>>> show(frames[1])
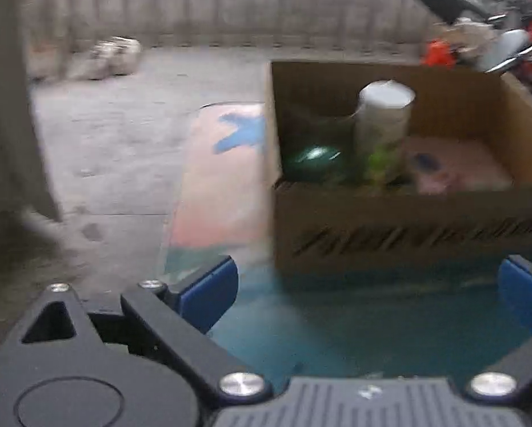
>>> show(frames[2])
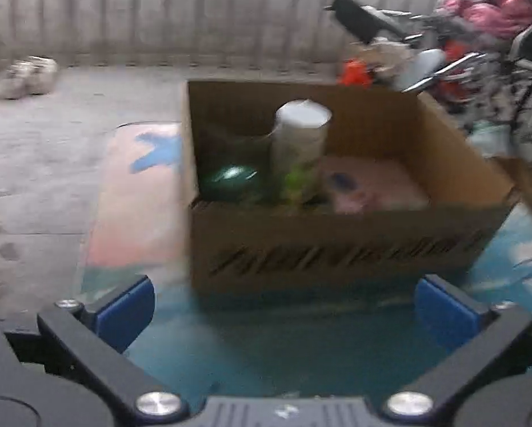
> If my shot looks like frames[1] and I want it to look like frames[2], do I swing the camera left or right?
Right.
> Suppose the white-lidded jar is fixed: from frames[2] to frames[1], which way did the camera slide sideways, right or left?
Left.
